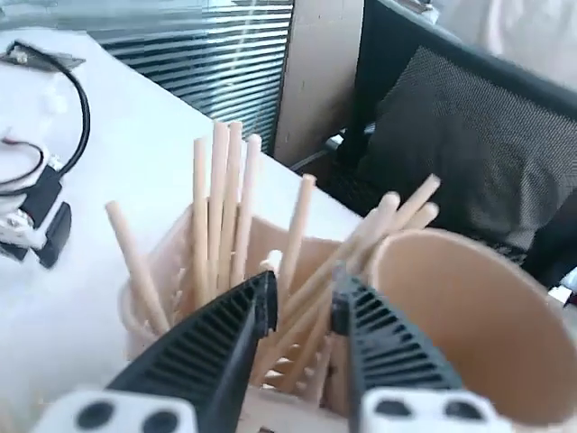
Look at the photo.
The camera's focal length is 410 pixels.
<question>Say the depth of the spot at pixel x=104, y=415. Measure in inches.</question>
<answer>2.8 inches from the camera.</answer>
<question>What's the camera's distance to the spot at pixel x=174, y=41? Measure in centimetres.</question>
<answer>Around 85.5 centimetres.</answer>
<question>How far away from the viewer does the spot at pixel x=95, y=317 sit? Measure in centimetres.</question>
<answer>Roughly 33.4 centimetres.</answer>
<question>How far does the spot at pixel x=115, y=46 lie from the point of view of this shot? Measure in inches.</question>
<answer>Close to 29.7 inches.</answer>
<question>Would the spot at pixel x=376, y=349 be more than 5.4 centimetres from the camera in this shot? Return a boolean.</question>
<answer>true</answer>
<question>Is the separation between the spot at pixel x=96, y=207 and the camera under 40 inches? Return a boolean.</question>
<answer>true</answer>
